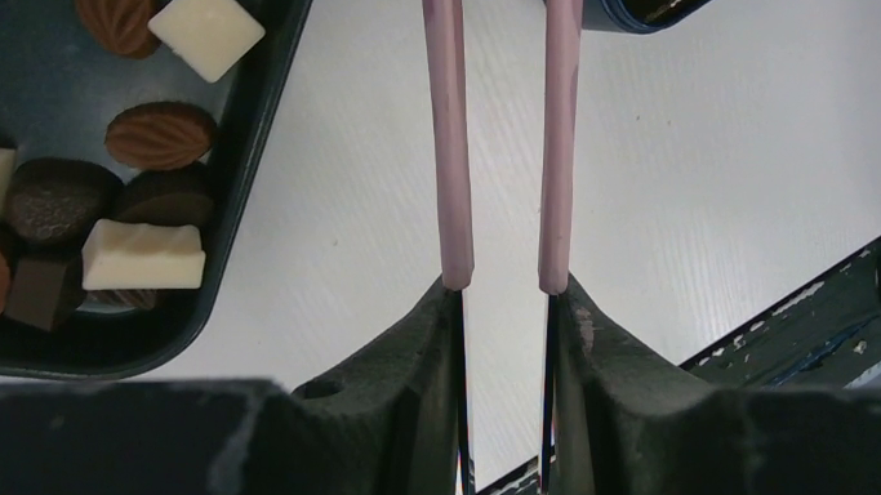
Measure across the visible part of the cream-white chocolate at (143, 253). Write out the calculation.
True span ≈ 2.3 cm
Opposite edges: (143, 224), (143, 288)
Apparent span = 288 - 224 = 64 px
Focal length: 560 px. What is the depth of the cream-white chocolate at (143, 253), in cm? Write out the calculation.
Distance = focal length × true span / apparent span = 560 × 2.3 / 64 = 20.1 cm
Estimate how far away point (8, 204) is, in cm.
18.6
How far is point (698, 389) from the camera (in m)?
0.07
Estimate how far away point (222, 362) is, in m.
0.25
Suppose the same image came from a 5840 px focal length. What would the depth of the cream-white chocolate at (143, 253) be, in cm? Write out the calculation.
Distance = focal length × true span / apparent span = 5840 × 2.3 / 64 = 209.9 cm
